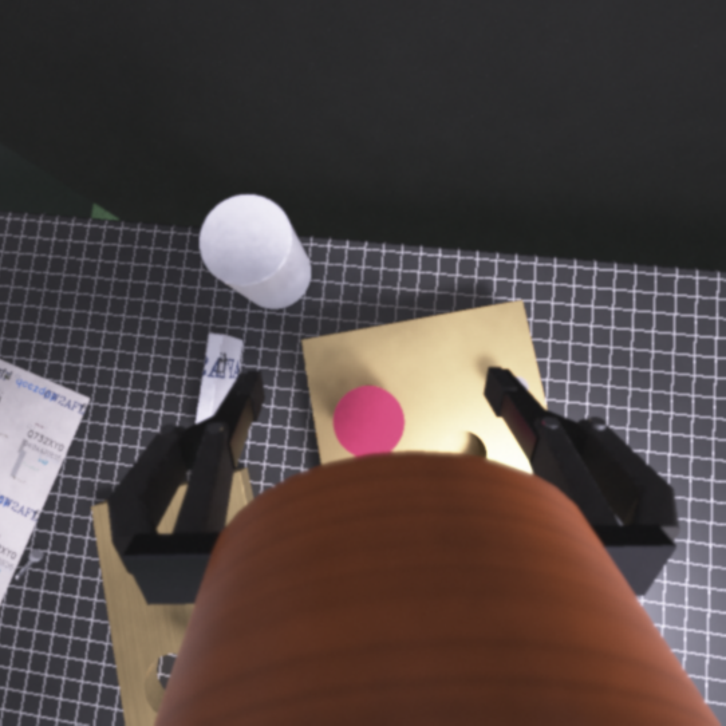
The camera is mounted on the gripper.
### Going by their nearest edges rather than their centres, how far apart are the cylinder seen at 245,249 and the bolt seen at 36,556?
23 cm

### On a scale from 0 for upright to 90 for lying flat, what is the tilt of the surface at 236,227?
90 deg

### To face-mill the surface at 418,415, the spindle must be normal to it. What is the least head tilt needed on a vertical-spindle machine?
0 deg

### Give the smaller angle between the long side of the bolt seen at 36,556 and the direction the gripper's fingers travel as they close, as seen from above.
49 deg

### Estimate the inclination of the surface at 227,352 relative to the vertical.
1 deg

